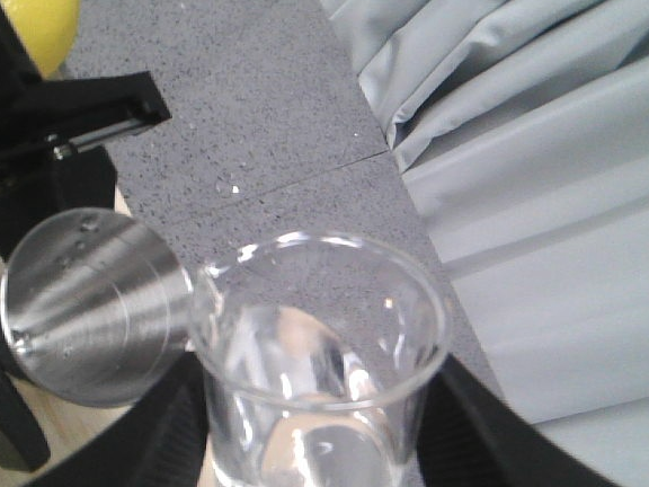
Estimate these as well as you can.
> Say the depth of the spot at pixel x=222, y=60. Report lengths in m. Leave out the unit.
0.419
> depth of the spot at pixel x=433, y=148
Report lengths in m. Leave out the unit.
0.544
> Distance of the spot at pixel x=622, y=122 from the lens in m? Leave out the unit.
0.449
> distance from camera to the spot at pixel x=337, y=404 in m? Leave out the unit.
0.101
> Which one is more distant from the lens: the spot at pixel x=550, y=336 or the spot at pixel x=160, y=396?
spot at pixel x=550, y=336
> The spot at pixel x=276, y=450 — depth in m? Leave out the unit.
0.115
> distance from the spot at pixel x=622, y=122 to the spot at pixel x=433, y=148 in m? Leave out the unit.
0.163
